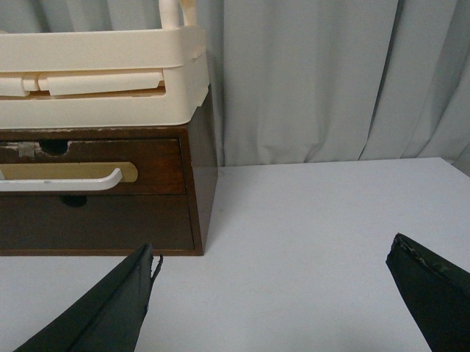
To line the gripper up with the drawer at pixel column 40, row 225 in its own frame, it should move 30.0 cm left and 20.6 cm down.
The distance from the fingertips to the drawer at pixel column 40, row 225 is 44.9 cm.
